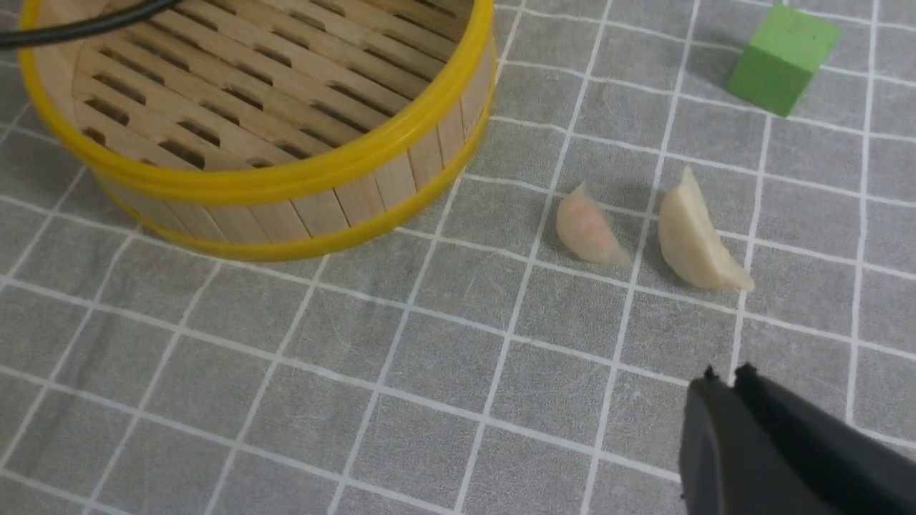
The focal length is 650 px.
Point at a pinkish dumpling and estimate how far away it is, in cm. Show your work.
Position in the image: (583, 229)
Edge pixels: (564, 199), (607, 264)
Size in the image = √((607 - 564)² + (264 - 199)²) = 78 px
Actual size ≈ 3.7 cm
Distance from the camera = focal length · actual size / size in the image = 650 · 3.7 / 78 = 30.8 cm
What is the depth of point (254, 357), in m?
0.30
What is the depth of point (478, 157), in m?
0.34
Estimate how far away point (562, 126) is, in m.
0.35
